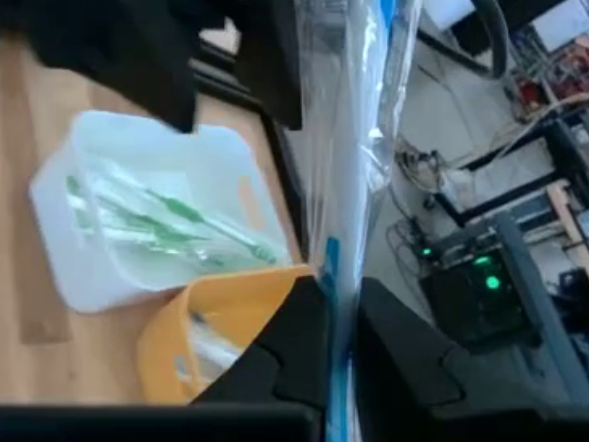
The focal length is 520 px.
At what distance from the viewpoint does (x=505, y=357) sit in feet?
10.72

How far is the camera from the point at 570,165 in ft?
11.01

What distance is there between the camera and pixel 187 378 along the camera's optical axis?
368 mm

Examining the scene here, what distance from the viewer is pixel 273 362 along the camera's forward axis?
69 millimetres

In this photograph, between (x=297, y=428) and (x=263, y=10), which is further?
(x=263, y=10)

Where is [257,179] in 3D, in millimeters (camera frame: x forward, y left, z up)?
(525, 37, 41)

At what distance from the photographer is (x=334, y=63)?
102 millimetres

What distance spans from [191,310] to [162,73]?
346 mm

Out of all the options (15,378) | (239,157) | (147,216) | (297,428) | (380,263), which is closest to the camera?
(297,428)

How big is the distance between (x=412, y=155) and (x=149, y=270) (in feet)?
11.77

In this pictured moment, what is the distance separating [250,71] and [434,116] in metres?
4.34

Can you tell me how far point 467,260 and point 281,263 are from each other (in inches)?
110.18

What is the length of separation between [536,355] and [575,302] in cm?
42.3

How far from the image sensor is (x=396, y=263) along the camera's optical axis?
3.00 meters

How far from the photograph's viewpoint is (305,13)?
104 millimetres

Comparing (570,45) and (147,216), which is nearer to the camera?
(147,216)

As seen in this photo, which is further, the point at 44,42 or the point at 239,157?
the point at 239,157

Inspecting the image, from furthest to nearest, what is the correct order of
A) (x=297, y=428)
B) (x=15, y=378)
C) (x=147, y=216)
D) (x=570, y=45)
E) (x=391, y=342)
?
(x=570, y=45) → (x=147, y=216) → (x=15, y=378) → (x=391, y=342) → (x=297, y=428)

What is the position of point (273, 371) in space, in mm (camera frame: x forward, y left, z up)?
(66, 3, -19)

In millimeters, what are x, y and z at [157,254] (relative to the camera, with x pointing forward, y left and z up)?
(441, 116, -28)

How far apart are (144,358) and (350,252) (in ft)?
1.14

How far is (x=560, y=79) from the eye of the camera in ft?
12.87

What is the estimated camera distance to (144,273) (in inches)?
17.21
